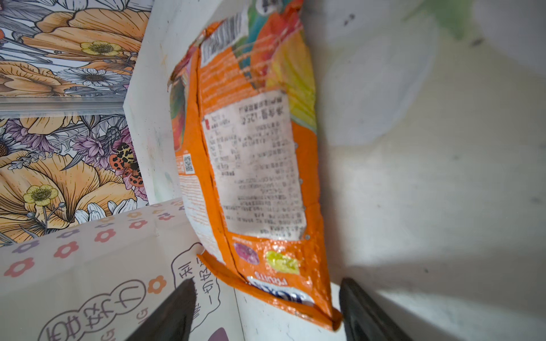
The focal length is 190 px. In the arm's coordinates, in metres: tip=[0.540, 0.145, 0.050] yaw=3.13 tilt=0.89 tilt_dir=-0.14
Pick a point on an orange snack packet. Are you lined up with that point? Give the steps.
Orange snack packet: pixel (243, 118)
Spot straight below the gripper: (275, 282)
Offset right in the picture ≈ -0.018 m
Offset up in the picture ≈ 0.075 m
Picture right, in the arm's axes = (cos(yaw), sin(yaw)) = (cos(3.13), sin(3.13)) = (-1.000, 0.012)
Picture up, in the arm's axes = (-sin(yaw), cos(yaw)) = (-0.012, -1.000)
Move = offset right × picture right + offset up × picture up = -0.018 × (-1.000, 0.012) + 0.075 × (-0.012, -1.000) = (0.017, -0.075) m
New position = tip + move = (0.540, 0.145) + (0.017, -0.075) = (0.557, 0.070) m
Length of the move = √(0.017² + (-0.075)²) = 0.077 m
Lined up (within 0.02 m)? 0.077 ≥ 0.02, so no
